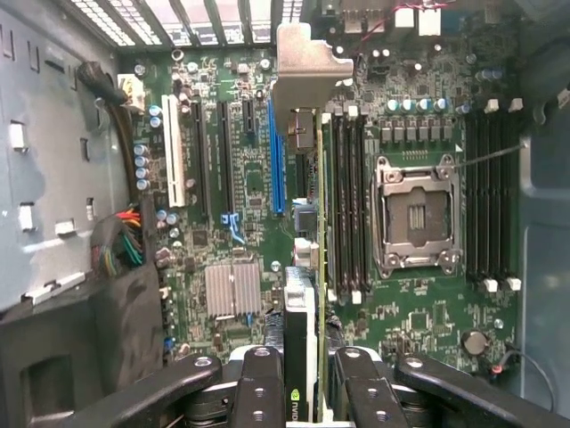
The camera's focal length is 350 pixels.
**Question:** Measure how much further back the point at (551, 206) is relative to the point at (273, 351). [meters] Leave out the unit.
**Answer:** 0.157

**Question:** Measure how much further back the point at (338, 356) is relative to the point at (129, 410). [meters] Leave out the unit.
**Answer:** 0.030

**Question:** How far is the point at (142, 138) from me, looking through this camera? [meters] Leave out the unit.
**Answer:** 0.281

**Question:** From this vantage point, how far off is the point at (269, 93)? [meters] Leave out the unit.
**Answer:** 0.284

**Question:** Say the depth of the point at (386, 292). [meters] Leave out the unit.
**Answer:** 0.301

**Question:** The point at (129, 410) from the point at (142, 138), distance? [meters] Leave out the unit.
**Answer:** 0.245

